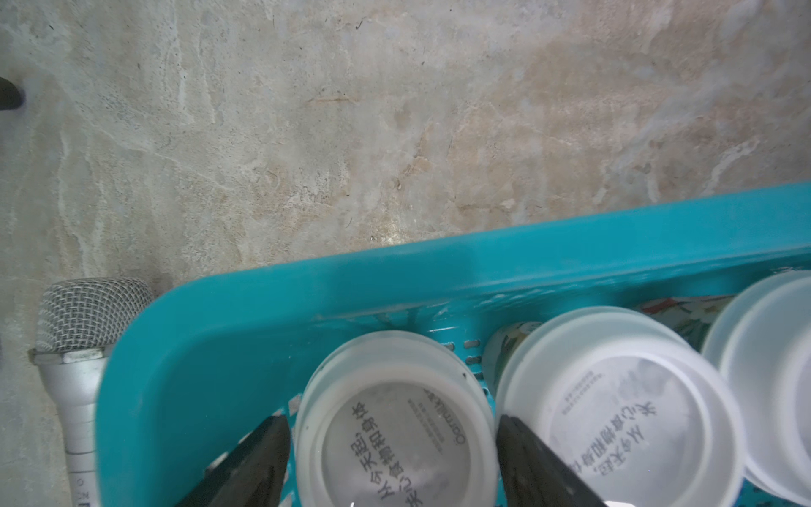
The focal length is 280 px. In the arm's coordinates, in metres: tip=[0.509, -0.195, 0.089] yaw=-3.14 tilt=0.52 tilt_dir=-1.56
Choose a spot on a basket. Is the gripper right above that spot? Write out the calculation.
Basket: at (307, 285)
Spot straight below the gripper: (396, 360)
Error right in the image ~ -0.022 m
Error up in the image ~ 0.044 m
Image right, in the arm's axes = (cos(yaw), sin(yaw)) = (cos(-3.14), sin(-3.14)) = (-1.000, -0.002)
Image up, in the arm's axes = (-sin(yaw), cos(yaw)) = (0.002, -1.000)
Move = error right * image right + error up * image up = -0.022 * (-1.000, -0.002) + 0.044 * (0.002, -1.000) = (0.022, -0.044) m
Target = tip + move = (0.509, -0.195) + (0.022, -0.044) = (0.531, -0.239) m
Length of the move = sqrt(0.022**2 + (-0.044)**2) = 0.049 m
Lined up (within 0.02 m)? 0.049 >= 0.02, so no
